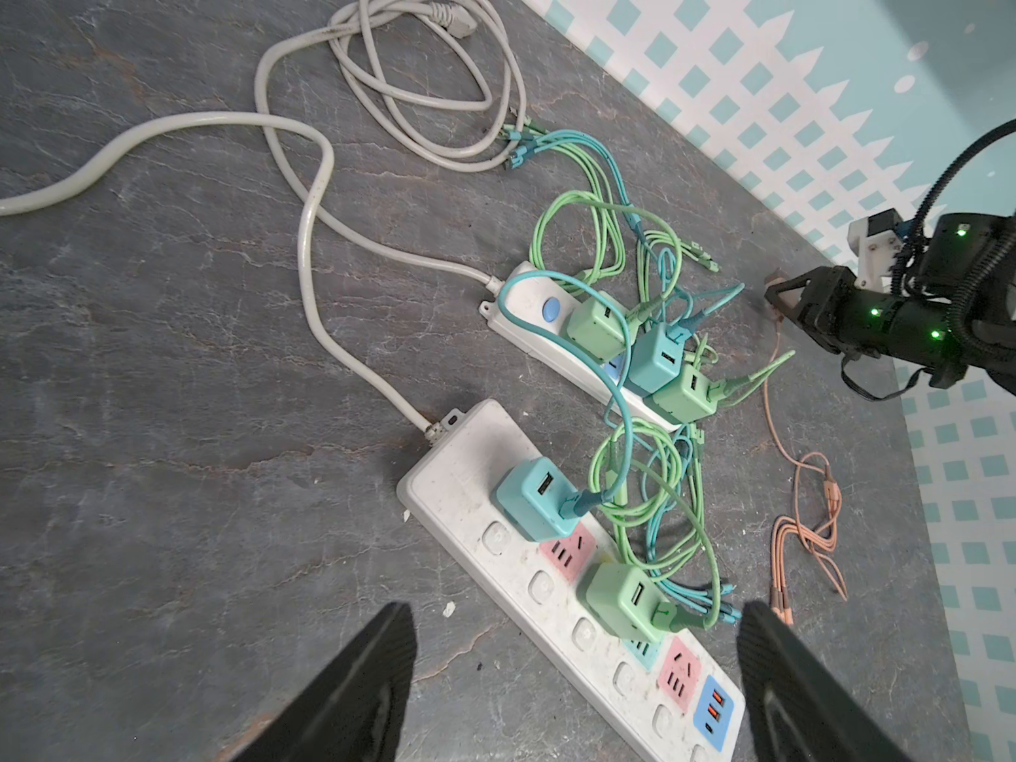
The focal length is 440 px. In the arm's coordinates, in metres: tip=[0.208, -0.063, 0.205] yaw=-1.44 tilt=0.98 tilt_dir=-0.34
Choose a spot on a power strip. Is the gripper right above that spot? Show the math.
Power strip: pixel (454, 468)
Going straight down, the gripper lands at: (371, 591)
Offset right in the picture ~ 0.031 m
Offset up in the picture ~ 0.062 m
Picture right, in the arm's axes = (cos(yaw), sin(yaw)) = (cos(-1.44), sin(-1.44)) = (0.130, -0.991)
Picture up, in the arm's axes = (-sin(yaw), cos(yaw)) = (0.991, 0.130)
Move = offset right * picture right + offset up * picture up = 0.031 * (0.130, -0.991) + 0.062 * (0.991, 0.130) = (0.065, -0.023) m
Target = tip + move = (0.208, -0.063) + (0.065, -0.023) = (0.273, -0.086) m
Distance to move = sqrt(0.065**2 + (-0.023)**2) = 0.069 m
Lined up (within 0.02 m)? 0.069 >= 0.02, so no
